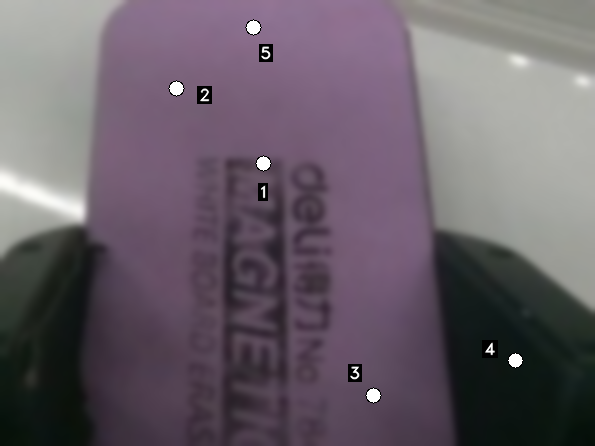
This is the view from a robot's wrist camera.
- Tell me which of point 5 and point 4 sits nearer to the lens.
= point 4
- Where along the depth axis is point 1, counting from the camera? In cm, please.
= 9.2
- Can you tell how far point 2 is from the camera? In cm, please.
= 9.6
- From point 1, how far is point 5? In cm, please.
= 2.2
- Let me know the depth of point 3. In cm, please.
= 8.2
